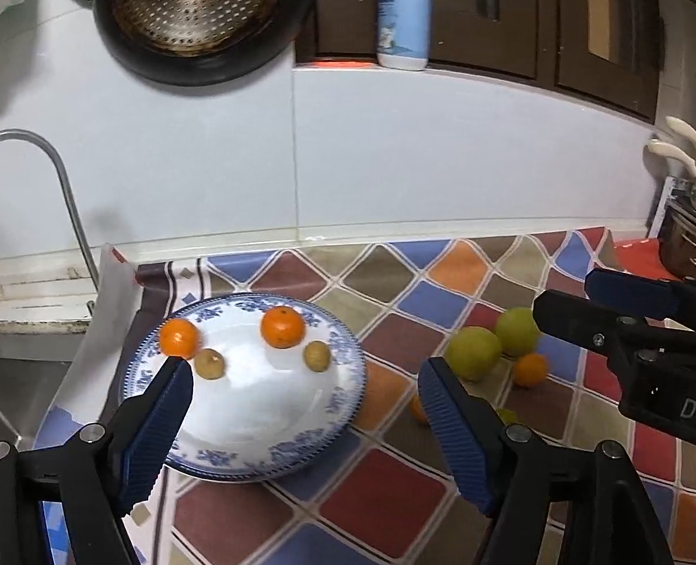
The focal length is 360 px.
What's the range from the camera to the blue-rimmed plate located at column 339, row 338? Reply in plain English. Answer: About 0.340m from the camera.
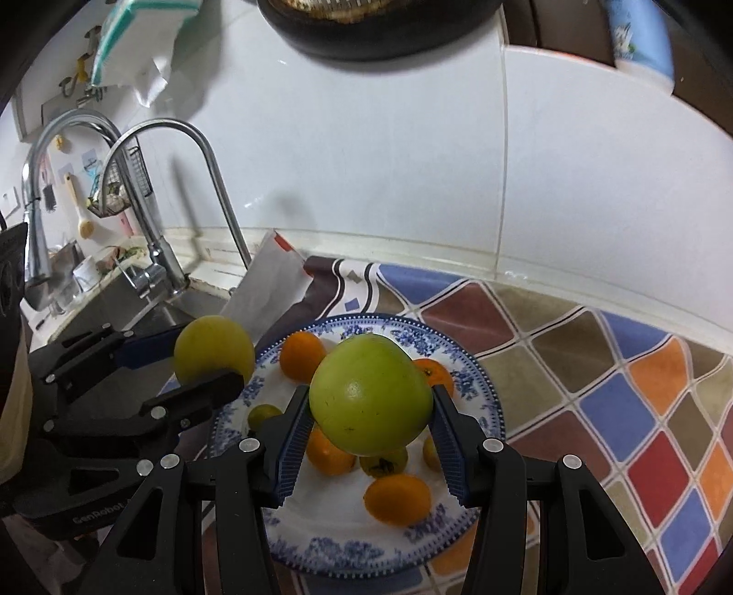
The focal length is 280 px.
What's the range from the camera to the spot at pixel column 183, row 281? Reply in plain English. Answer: About 0.423m from the camera.
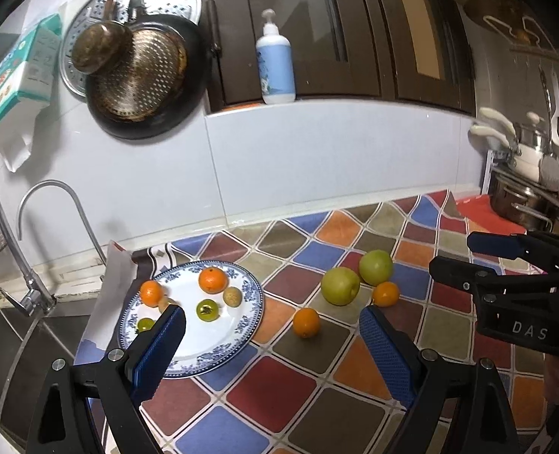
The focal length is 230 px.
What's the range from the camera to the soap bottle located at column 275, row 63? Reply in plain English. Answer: About 0.320m from the camera.
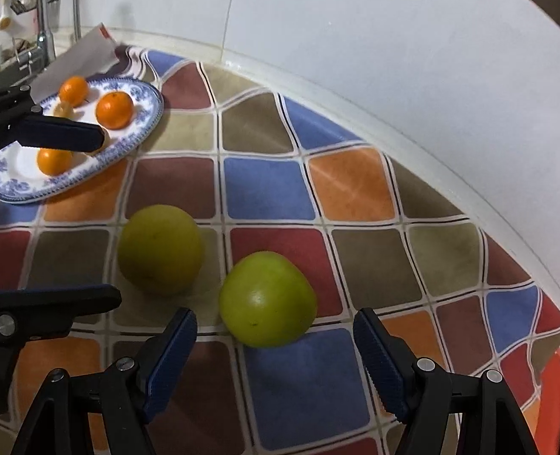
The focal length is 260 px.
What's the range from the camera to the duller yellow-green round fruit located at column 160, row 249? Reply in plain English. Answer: About 0.114m from the camera.
